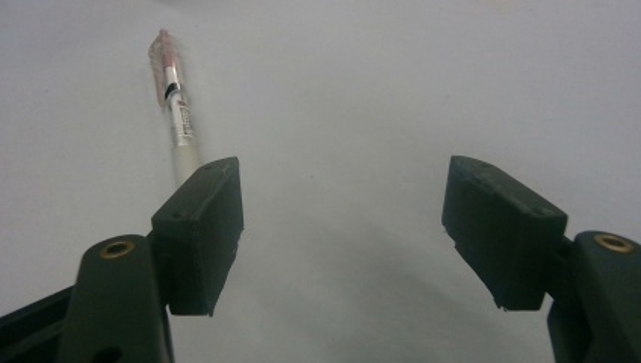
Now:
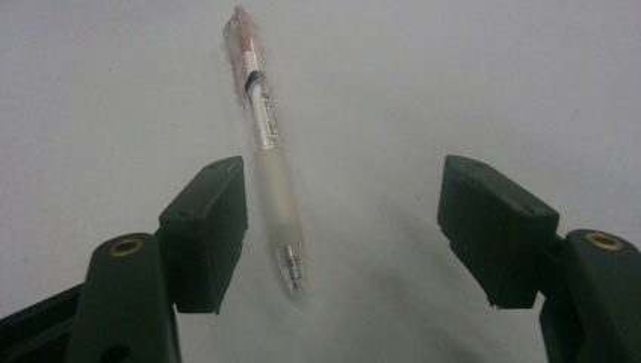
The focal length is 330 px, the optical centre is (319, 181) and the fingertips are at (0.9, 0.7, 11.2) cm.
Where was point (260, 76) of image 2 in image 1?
[179, 87]
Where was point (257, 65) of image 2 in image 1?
[177, 78]
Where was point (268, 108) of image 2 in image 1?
[183, 113]
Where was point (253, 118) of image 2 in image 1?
[171, 122]
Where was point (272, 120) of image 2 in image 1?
[187, 122]
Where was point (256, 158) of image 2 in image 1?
[172, 154]
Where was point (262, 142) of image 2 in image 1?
[178, 141]
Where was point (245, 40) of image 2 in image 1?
[166, 57]
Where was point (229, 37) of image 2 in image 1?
[153, 56]
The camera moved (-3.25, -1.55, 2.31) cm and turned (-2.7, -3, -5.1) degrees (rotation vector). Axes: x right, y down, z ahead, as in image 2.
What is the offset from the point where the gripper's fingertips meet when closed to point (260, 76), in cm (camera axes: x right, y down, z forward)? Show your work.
Same point in image 1: (179, 87)
Lens distortion: small
With the camera's turn undone = (179, 87) rotated by (2.7, 3, 5.1) degrees = (206, 61)
Disparity in x = 206 - 260 = -54 px
Pixels from centre = 206 - 319 = -113 px
Depth = (focal length · move right - pixels from centre · move ahead) / disparity = (330 · (-3.25) - (-113) · 2.31) / (-54) = (-1072.5 - (-261.03)) / (-54) = -811.47 / (-54) = 15.0 cm
Right of the camera = (x - centre x) · depth / focal length = (260 - 319) · 15.0 / 330 = -2.7 cm
Down from the camera = (y - centre y) · depth / focal length = (76 - 181) · 15.0 / 330 = -4.8 cm
From the fingertips = (right, down, depth) - fingertips = (-2.7, -4.8, 15.0) - (0.9, 0.7, 11.2) = (-3.6, -5.5, 3.8) cm
Would the fingertips close on that exact spot? no
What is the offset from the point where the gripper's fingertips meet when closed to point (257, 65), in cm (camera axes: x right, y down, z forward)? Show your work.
Same point in image 1: (177, 78)
Lens distortion: small
With the camera's turn undone = (177, 78) rotated by (2.7, 3, 5.1) degrees = (205, 51)
Disparity in x = 205 - 257 = -52 px
Pixels from centre = 205 - 319 = -114 px
Depth = (focal length · move right - pixels from centre · move ahead) / disparity = (330 · (-3.25) - (-114) · 2.31) / (-52) = (-1072.5 - (-263.34)) / (-52) = -809.16 / (-52) = 15.6 cm
Right of the camera = (x - centre x) · depth / focal length = (257 - 319) · 15.6 / 330 = -2.9 cm
Down from the camera = (y - centre y) · depth / focal length = (65 - 181) · 15.6 / 330 = -5.5 cm
From the fingertips = (right, down, depth) - fingertips = (-2.9, -5.5, 15.6) - (0.9, 0.7, 11.2) = (-3.8, -6.2, 4.4) cm
Would the fingertips close on that exact spot? no
